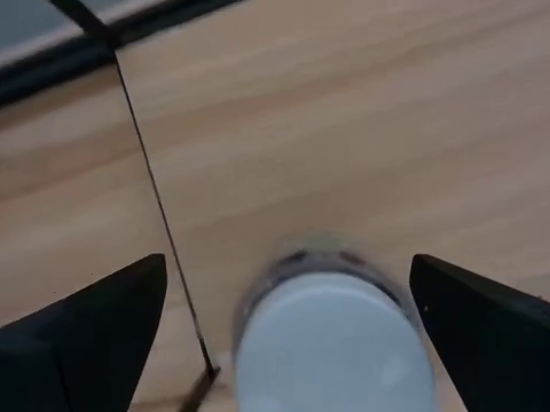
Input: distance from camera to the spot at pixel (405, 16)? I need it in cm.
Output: 20.2
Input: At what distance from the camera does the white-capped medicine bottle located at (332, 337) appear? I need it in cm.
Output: 8.9
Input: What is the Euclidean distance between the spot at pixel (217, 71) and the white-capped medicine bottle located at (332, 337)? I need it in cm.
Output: 17.2
